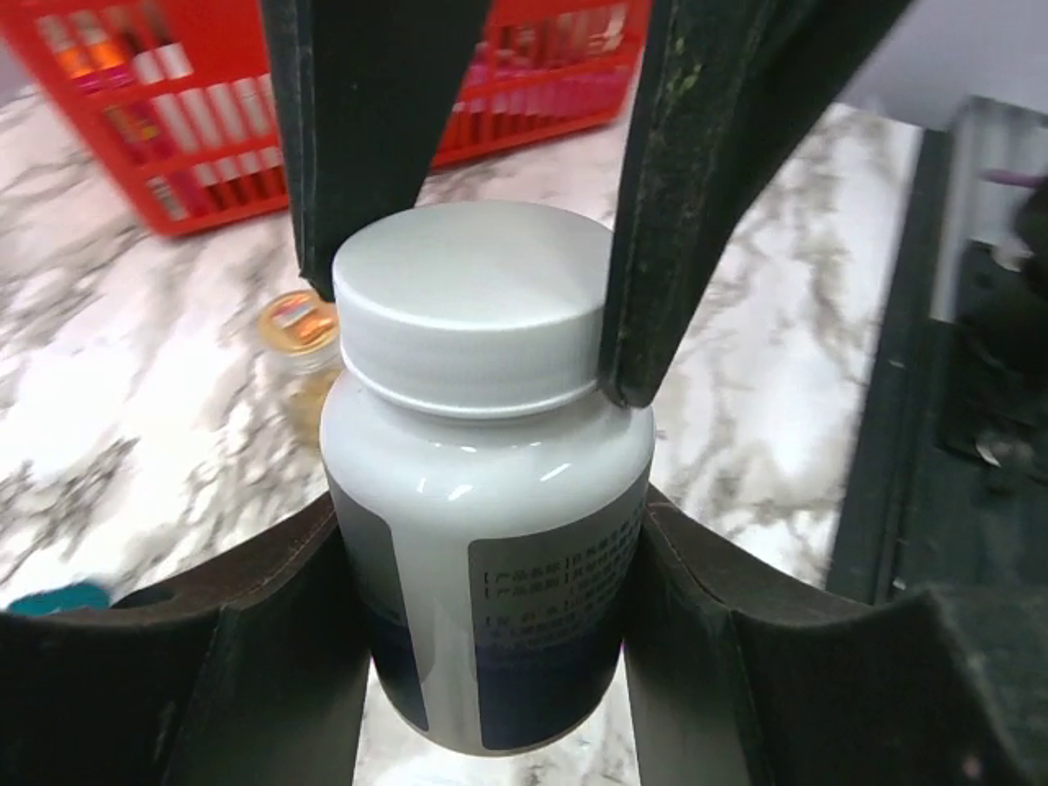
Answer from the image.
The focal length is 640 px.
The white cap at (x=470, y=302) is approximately 3.2 centimetres in width.
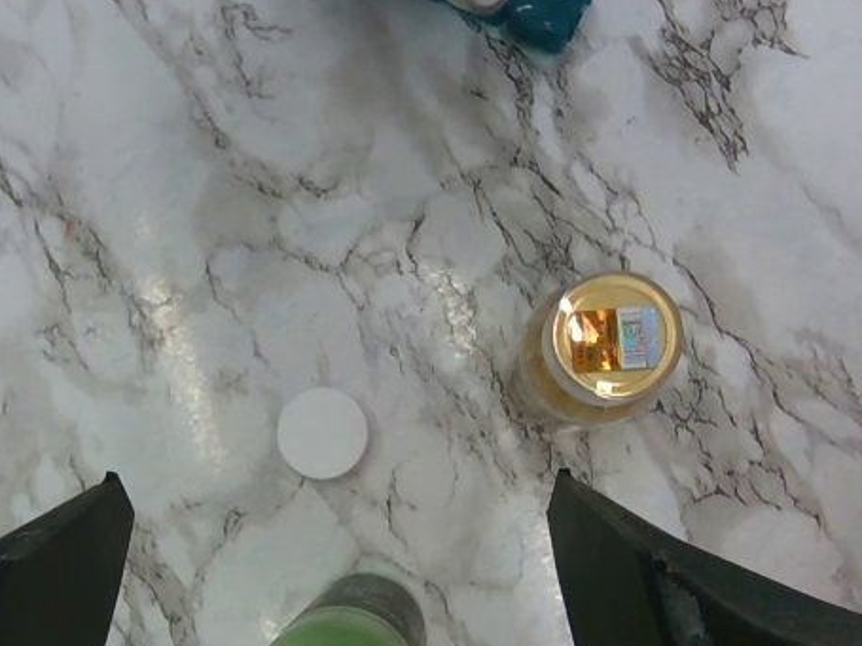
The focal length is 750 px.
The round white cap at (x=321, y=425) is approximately 3.8 centimetres in width.
